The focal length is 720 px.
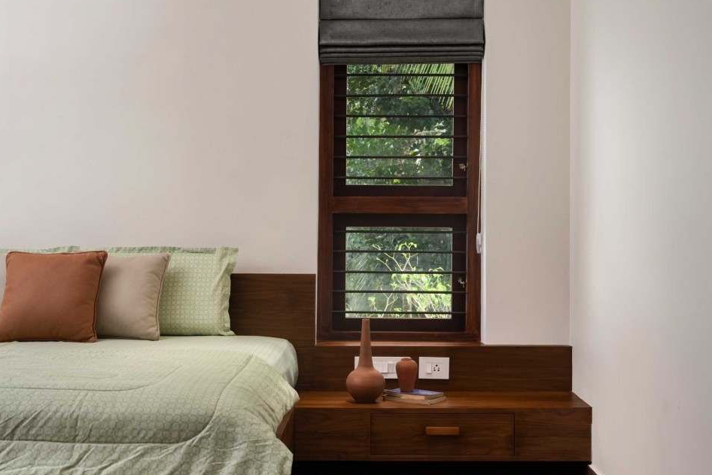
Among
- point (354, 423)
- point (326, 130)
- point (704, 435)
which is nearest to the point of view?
point (704, 435)

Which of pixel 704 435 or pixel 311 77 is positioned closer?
pixel 704 435

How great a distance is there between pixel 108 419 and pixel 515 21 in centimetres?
241

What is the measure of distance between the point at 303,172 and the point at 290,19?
687 millimetres

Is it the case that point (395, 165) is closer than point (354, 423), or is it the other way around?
point (354, 423)

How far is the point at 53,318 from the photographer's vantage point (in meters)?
2.57

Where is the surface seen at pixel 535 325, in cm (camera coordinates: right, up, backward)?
(77, -38, -312)

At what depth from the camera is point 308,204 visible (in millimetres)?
3146

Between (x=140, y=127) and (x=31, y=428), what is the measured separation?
180cm

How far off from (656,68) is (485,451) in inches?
59.5

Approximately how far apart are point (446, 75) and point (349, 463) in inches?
68.6

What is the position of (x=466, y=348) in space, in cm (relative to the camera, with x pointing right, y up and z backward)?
(47, -47, -307)

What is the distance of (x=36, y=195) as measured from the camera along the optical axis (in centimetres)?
316

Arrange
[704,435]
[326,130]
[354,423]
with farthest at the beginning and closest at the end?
1. [326,130]
2. [354,423]
3. [704,435]

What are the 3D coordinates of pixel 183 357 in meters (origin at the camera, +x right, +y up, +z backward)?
(-0.54, -0.38, -2.22)

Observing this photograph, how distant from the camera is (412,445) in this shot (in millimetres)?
2767

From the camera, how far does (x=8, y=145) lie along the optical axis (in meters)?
3.16

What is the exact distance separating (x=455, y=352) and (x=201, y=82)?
1.62 m

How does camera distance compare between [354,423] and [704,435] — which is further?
[354,423]

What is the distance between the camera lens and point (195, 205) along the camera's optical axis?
124 inches

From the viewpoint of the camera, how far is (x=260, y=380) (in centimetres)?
205

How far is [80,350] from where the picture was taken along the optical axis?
2355 millimetres

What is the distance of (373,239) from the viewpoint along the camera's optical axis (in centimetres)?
327
